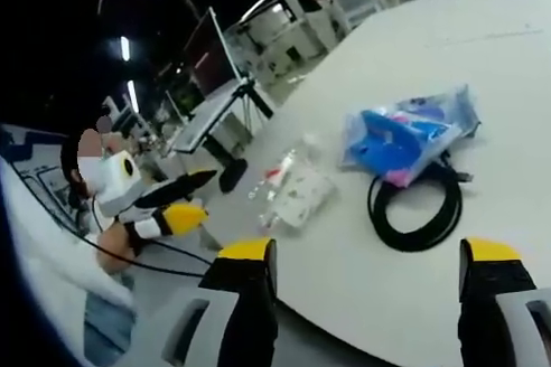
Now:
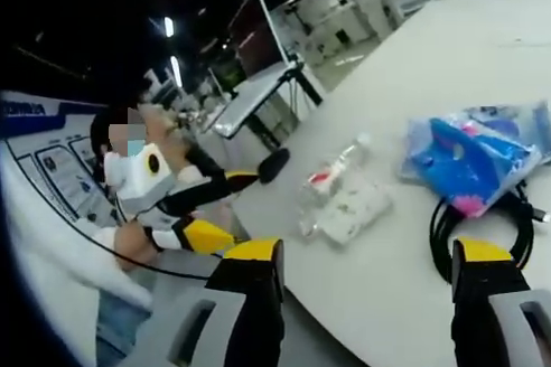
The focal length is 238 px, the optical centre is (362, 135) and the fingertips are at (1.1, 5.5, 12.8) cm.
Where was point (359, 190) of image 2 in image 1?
[305, 176]
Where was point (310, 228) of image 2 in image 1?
[269, 220]
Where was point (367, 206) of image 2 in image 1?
[314, 189]
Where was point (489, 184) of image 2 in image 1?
[414, 157]
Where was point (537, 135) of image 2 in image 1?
[458, 114]
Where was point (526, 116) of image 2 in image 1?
[450, 101]
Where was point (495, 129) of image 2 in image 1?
[422, 115]
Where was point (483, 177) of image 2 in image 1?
[409, 153]
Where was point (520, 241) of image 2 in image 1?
[448, 202]
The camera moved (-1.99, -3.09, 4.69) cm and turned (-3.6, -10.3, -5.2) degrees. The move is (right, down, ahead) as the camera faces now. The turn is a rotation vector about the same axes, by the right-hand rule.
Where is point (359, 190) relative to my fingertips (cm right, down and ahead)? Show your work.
In image 1: (305, 176)
Lens distortion: small
With the camera's turn undone = (305, 176) rotated by (3.6, 10.3, 5.2) degrees = (346, 157)
Shift in y = 157 − 190 = -33 px
Pixels from centre = 157 − 135 = 22 px
Depth = (focal length × move down − pixels from centre × move ahead) ÷ shift = (238 × (-3.09) − 22 × 4.69) ÷ (-33) = (-735.42 − 103.18) ÷ (-33) = -838.6 ÷ (-33) = 25.4 cm
Right of the camera = (x − centre x) × depth ÷ focal length = (359 − 362) × 25.4 ÷ 238 = -0.3 cm
Down from the camera = (y − centre y) × depth ÷ focal length = (190 − 135) × 25.4 ÷ 238 = 5.9 cm
Offset = (right, down, depth) − fingertips = (-0.3, 5.9, 25.4) − (1.1, 5.5, 12.8) = (-1.4, 0.4, 12.6) cm
Is that point where the fingertips would close? no
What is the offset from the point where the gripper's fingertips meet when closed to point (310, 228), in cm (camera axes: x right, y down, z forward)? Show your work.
In image 1: (269, 220)
Lens distortion: large, but it has little effect on this depth
With the camera's turn undone = (269, 220) rotated by (3.6, 10.3, 5.2) degrees = (311, 193)
Shift in y = 193 − 228 = -35 px
Pixels from centre = 193 − 135 = 58 px
Depth = (focal length × move down − pixels from centre × move ahead) ÷ shift = (238 × (-3.09) − 58 × 4.69) ÷ (-35) = (-735.42 − 272.02) ÷ (-35) = -1007.44 ÷ (-35) = 28.8 cm
Right of the camera ≈ -6.7 cm
Down from the camera ≈ 12.2 cm
Offset = (right, down, depth) − fingertips = (-6.7, 12.2, 28.8) − (1.1, 5.5, 12.8) = (-7.8, 6.7, 16.0) cm
Is that point where the fingertips would close? no
